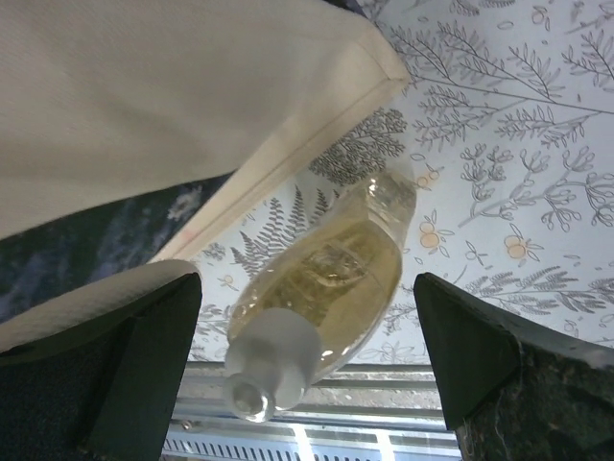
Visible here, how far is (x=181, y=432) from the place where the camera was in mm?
441

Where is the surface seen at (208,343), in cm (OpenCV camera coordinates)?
(-10.3, 11.0, 37.9)

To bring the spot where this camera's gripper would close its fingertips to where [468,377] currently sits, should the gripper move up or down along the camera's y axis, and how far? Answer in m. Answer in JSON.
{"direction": "down", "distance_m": 0.020}

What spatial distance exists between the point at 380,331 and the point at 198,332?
0.186 meters

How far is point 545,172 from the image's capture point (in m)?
0.235

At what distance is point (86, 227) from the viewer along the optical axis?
14.6cm

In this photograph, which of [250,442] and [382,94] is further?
[250,442]

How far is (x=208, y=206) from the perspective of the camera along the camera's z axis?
0.317m

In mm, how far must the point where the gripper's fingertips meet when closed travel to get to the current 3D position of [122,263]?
107

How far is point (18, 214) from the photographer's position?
108 mm

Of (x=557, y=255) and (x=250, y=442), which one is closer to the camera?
(x=557, y=255)

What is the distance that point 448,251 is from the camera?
27.1 cm

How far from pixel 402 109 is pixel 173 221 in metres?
0.163

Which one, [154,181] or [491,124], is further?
[491,124]

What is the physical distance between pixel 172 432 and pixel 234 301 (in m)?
0.222

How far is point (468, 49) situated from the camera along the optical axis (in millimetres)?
227

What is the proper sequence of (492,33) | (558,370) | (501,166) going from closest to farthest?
1. (558,370)
2. (492,33)
3. (501,166)

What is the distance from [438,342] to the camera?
0.406 feet

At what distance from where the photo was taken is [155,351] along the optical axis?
0.352 ft

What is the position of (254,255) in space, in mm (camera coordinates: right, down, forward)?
(-48, 18, 326)

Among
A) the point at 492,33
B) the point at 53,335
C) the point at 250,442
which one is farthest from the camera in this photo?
the point at 250,442

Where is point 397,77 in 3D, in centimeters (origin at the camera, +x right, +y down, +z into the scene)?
(5.7, -10.2, 24.3)

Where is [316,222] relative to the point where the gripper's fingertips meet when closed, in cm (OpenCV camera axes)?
(0.5, -2.8, 14.7)

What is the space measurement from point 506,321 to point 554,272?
19.6cm

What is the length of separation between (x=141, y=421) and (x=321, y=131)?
21.9 cm

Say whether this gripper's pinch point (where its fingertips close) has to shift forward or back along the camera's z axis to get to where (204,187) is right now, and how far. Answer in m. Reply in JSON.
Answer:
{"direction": "forward", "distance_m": 0.051}

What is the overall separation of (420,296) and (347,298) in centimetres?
2.9
